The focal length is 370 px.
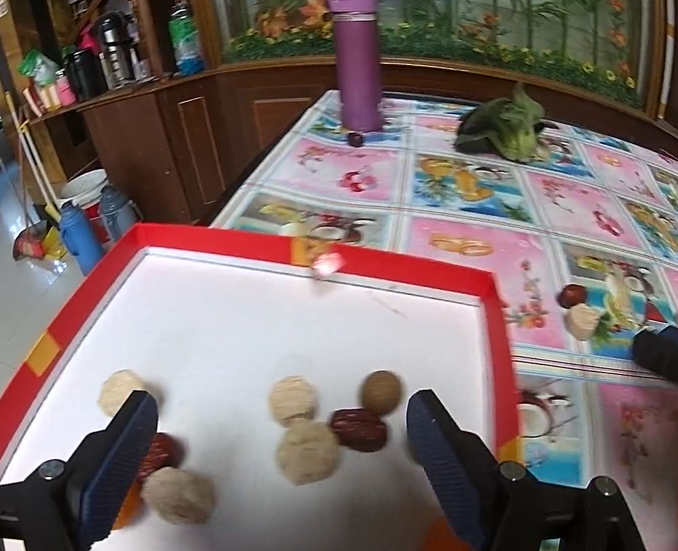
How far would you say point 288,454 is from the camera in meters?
0.141

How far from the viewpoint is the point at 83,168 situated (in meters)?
1.598

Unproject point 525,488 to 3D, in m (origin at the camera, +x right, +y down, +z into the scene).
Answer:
(0.045, 0.047, 0.066)

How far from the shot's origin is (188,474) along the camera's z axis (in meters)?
0.129

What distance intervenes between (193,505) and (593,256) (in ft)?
1.178

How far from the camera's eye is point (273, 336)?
0.211 metres

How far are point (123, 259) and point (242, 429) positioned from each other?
6.22 inches

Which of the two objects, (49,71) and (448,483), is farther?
(49,71)

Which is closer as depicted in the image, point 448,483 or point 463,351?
point 448,483

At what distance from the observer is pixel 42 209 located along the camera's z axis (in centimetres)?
157.6

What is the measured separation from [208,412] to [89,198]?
161.7cm

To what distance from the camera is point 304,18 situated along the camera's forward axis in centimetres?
107.7

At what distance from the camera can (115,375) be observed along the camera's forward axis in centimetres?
14.9

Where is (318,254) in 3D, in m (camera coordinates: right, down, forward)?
(-0.012, -0.013, 0.228)

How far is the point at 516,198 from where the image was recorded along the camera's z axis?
0.353 m

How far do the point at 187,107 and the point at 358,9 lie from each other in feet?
3.562

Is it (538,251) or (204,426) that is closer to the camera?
(204,426)

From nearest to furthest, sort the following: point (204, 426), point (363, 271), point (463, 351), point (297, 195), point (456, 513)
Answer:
point (456, 513)
point (204, 426)
point (463, 351)
point (363, 271)
point (297, 195)

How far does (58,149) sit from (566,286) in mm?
2099

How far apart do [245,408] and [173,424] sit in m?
0.039

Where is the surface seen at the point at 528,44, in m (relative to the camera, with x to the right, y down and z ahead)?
(0.736, -0.848, 1.024)

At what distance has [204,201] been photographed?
4.948ft

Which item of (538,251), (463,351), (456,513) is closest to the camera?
(456,513)
